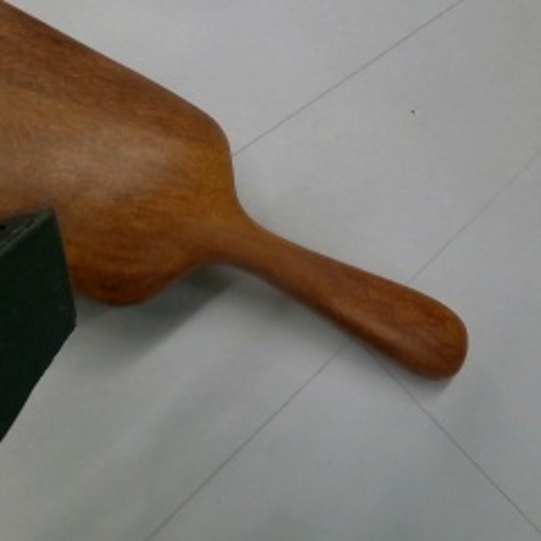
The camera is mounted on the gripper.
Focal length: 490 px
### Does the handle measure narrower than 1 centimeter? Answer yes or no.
no

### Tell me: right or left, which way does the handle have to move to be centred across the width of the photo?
left

